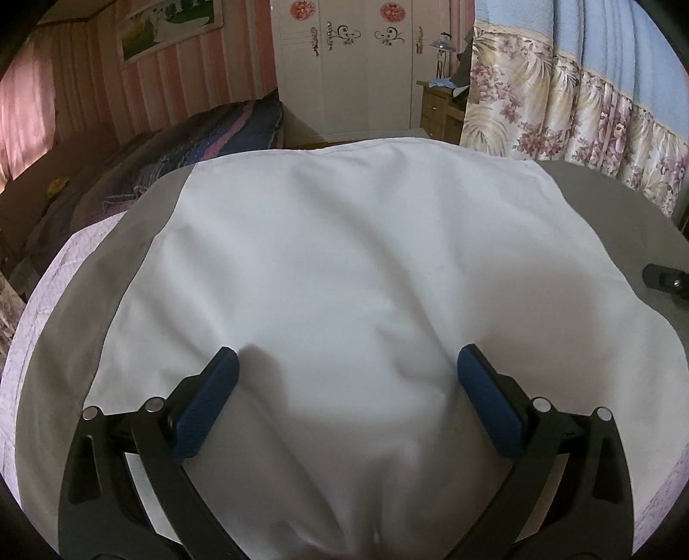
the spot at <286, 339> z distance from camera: 0.11 m
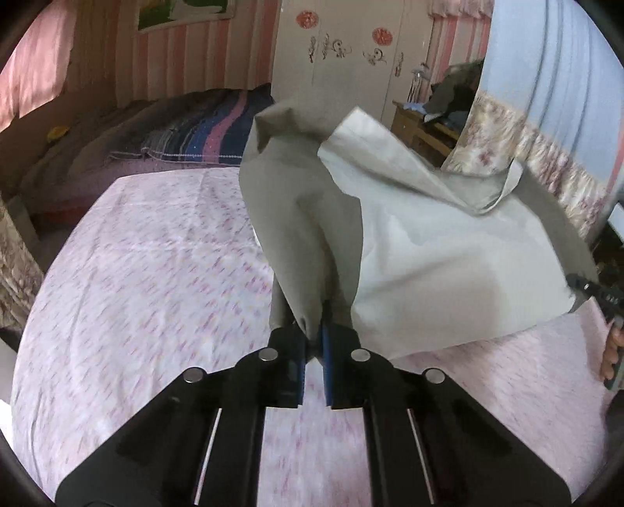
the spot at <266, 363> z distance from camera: 0.07 m
